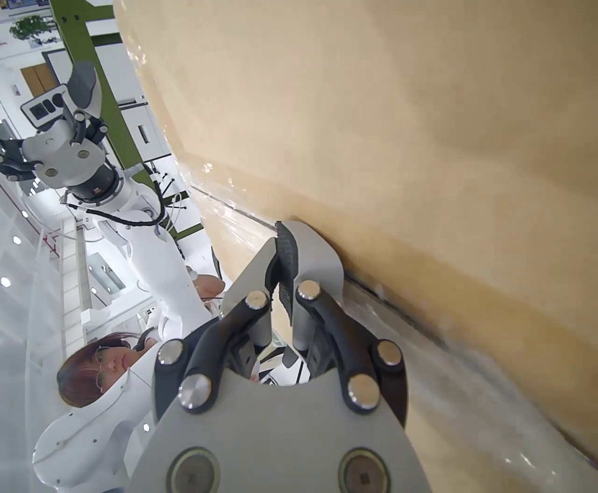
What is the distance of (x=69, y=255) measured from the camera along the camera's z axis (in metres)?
5.360

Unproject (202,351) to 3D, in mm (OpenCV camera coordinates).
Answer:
(-25, 33, 63)

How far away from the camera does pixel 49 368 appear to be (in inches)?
148.89

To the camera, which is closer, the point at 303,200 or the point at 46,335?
the point at 303,200

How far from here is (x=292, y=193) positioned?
107mm

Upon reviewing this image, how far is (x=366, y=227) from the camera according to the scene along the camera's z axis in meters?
0.082

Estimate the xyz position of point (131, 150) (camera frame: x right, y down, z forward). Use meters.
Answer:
(-0.412, -0.226, 0.573)

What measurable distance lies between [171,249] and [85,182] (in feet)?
0.557

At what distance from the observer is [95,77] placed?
196 millimetres

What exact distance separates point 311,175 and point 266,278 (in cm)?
4.9

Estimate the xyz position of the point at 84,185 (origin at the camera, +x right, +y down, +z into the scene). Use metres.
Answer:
(-0.245, -0.061, 0.258)

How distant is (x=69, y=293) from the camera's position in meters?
5.022

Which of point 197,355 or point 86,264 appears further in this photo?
point 86,264

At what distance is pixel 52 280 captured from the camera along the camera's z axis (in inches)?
197.52

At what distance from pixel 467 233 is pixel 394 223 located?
0.068ft

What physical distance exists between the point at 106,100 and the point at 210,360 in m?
0.695

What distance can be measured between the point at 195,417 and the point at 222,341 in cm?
2.0

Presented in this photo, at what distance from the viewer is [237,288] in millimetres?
94

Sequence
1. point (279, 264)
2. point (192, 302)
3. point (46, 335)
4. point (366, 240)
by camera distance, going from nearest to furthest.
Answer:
point (366, 240) < point (279, 264) < point (192, 302) < point (46, 335)

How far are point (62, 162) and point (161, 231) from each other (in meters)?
0.175

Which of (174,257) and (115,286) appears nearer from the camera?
(174,257)

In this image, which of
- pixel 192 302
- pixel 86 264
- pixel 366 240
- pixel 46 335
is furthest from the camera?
pixel 86 264

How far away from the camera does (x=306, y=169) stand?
3.61 inches
